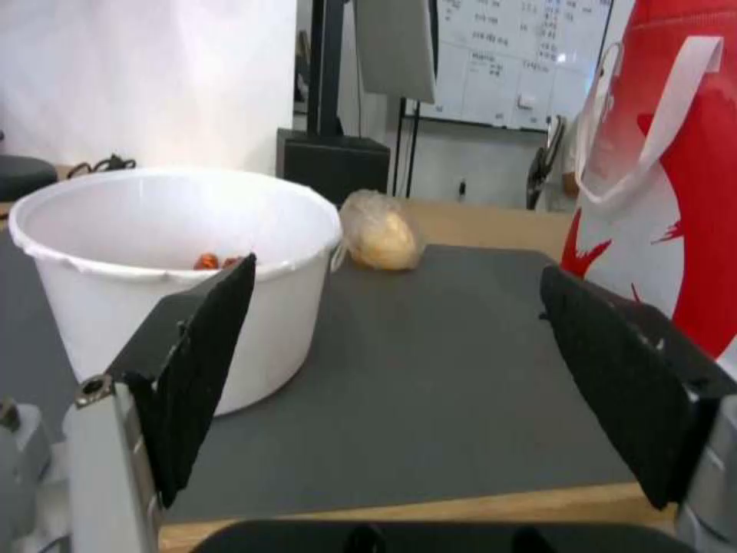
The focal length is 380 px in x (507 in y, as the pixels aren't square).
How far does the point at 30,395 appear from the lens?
0.254 m

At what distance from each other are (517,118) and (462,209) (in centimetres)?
257.3

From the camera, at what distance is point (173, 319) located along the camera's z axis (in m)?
0.088

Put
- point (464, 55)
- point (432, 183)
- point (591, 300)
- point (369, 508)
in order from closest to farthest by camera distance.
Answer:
point (591, 300), point (369, 508), point (464, 55), point (432, 183)

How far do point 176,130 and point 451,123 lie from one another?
2.567 meters

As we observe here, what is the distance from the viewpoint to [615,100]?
42.5 cm

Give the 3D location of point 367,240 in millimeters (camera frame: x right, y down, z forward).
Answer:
(0, -34, 487)

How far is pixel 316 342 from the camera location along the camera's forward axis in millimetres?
356

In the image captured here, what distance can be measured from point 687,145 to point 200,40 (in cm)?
76.6

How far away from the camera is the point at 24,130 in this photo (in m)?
0.702

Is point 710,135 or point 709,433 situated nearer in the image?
point 709,433

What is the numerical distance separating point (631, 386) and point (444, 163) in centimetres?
330.4

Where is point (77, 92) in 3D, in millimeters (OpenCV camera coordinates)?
(-552, -259, 701)

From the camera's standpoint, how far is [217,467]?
0.775 ft

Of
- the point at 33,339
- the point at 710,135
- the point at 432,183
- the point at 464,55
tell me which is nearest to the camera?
the point at 33,339

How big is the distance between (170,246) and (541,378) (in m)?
0.387

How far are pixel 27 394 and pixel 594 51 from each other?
3740 millimetres

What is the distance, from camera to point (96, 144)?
0.729m

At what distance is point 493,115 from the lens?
118.37 inches

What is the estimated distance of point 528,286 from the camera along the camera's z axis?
20.78 inches

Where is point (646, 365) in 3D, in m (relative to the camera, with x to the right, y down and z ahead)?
(0.063, 0.016, 0.083)

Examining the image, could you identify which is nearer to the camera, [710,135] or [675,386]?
[675,386]

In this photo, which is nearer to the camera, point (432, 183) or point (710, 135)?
point (710, 135)
